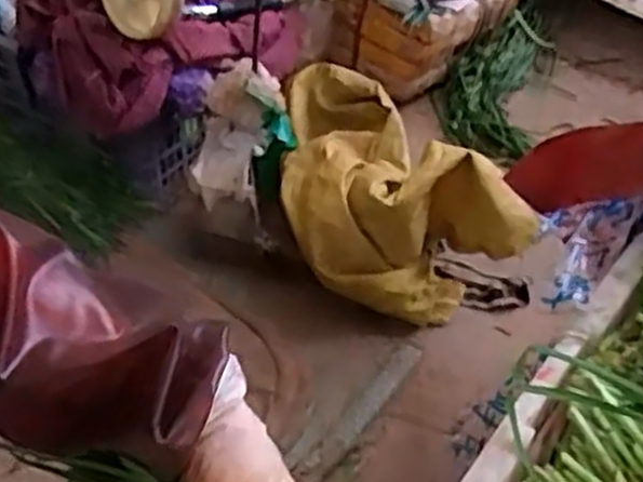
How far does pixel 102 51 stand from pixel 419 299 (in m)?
0.531

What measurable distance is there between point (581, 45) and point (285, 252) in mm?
860

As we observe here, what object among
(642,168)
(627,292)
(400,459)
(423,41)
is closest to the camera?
(627,292)

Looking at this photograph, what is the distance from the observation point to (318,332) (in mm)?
1178

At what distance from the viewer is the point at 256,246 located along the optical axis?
1226 mm

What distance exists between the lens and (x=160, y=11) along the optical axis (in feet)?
3.465

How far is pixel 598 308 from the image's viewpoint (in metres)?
0.665

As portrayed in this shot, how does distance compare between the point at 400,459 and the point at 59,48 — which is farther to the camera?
the point at 59,48

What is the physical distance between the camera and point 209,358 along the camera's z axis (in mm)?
425

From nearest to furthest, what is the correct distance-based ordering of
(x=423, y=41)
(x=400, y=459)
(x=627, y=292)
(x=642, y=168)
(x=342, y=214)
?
(x=627, y=292) → (x=642, y=168) → (x=400, y=459) → (x=342, y=214) → (x=423, y=41)

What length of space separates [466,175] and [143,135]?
1.714 ft

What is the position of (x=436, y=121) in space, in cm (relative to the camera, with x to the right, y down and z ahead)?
(21.1, -22.0, 158.9)

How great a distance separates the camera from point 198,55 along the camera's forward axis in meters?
1.145

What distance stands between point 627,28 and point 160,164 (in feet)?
3.169

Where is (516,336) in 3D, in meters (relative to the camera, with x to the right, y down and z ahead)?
(0.263, 0.129, 1.165)

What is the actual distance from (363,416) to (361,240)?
8.67 inches

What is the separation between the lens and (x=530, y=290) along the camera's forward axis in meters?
1.233

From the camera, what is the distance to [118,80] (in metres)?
1.141

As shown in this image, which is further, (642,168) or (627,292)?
(642,168)

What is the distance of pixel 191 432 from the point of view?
399mm

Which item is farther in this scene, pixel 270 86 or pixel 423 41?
pixel 423 41

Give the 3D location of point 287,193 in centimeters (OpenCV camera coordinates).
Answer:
(-4.7, -6.6, 121.5)

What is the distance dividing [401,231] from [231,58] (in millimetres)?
353
